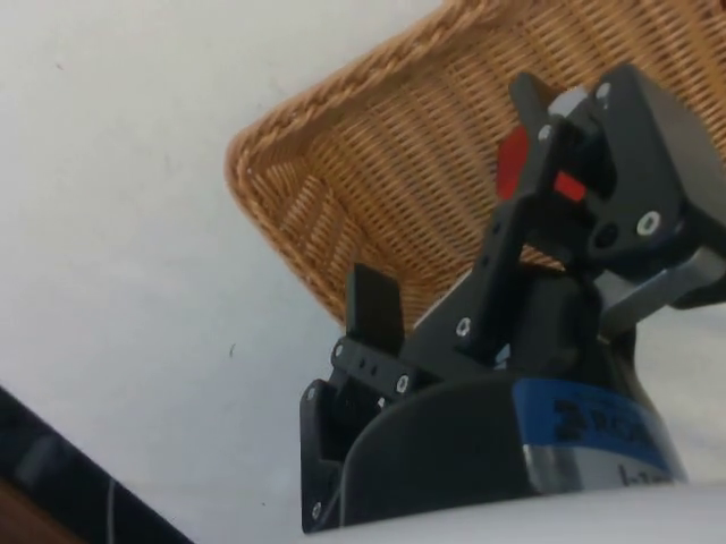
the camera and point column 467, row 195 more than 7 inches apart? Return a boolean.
true

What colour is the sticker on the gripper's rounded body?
The sticker is blue and silvery white.

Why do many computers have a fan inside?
A fan moves air through the computer to keep its parts from overheating.

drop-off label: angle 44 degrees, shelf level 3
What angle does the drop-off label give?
44 degrees

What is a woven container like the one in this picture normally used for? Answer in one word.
Storage

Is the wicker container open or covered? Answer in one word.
Open

